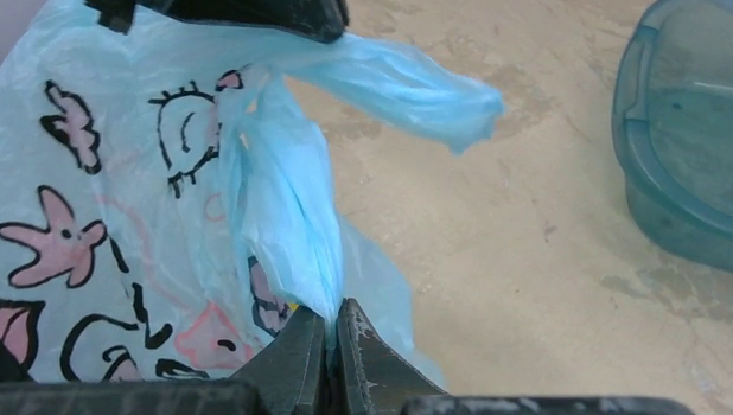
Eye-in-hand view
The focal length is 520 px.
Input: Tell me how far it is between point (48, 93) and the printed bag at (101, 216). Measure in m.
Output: 0.049 m
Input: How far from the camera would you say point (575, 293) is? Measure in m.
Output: 0.387 m
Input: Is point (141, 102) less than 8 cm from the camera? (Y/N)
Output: N
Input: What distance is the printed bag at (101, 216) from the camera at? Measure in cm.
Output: 19.7 cm
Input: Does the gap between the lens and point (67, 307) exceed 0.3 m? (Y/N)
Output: N
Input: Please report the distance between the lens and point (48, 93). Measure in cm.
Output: 18.4 cm
